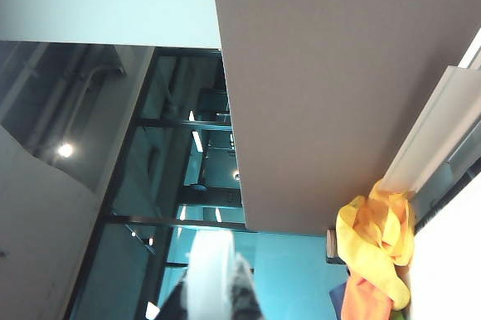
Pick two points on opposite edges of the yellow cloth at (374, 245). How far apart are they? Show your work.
Real span ≈ 14.0 cm
Edges: (337, 245), (413, 245)
Span in pixels = 413 - 337 = 76 px
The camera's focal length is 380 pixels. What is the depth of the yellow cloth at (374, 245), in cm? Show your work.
Distance from the camera = focal length · real span / span in pixels = 380 · 14.0 / 76 = 70.0 cm
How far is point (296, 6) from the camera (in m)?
0.44
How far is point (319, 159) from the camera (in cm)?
73.7
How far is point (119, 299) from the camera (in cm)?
362.9
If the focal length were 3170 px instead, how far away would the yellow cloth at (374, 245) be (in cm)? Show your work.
Distance from the camera = focal length · real span / span in pixels = 3170 · 14.0 / 76 = 583.9 cm
